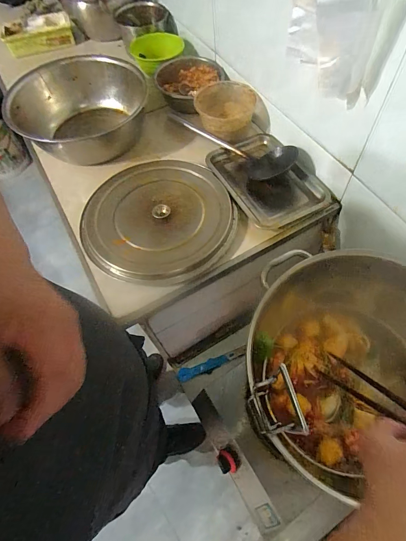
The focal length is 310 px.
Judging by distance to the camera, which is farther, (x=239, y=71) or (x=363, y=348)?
(x=239, y=71)

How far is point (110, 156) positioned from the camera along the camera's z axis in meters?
0.851

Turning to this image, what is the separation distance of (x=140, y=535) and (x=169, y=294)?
0.981 m

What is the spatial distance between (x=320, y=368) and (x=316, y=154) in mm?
508

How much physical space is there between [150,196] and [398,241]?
1.876 ft

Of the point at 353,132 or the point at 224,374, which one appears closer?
the point at 353,132

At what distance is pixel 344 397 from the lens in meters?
0.481

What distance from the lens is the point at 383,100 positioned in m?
0.522

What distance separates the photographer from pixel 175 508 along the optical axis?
1.141 metres

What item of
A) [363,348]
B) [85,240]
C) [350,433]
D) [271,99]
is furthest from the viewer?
[271,99]

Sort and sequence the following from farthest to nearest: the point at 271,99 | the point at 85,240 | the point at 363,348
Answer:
the point at 271,99
the point at 85,240
the point at 363,348

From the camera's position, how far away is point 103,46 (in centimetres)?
119.4

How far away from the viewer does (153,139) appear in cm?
90.7

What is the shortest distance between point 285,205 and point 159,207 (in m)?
0.307

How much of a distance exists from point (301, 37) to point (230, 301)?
595 mm

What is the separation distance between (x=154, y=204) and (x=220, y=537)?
1.145 meters

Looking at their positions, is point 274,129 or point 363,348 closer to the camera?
point 363,348

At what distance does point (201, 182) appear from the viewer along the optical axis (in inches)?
30.62

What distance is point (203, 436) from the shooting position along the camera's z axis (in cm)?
117.7

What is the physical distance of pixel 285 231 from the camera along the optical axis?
708mm

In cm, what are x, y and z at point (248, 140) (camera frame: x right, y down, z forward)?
(13.0, -36.4, 86.1)

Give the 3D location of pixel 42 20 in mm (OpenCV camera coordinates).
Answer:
(-571, -904, 1190)

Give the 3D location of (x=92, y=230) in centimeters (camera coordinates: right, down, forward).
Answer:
(-25.3, -9.3, 74.8)
